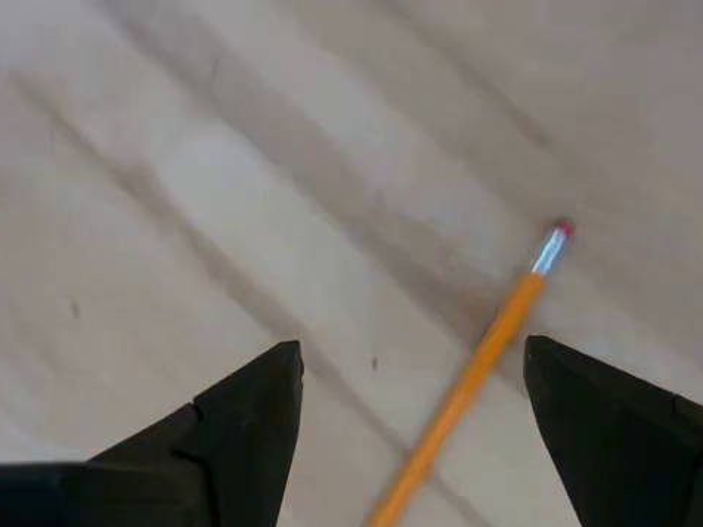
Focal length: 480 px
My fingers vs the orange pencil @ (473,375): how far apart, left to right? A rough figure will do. Right 3 cm.
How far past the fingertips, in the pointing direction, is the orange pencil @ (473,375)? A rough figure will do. 5 cm.
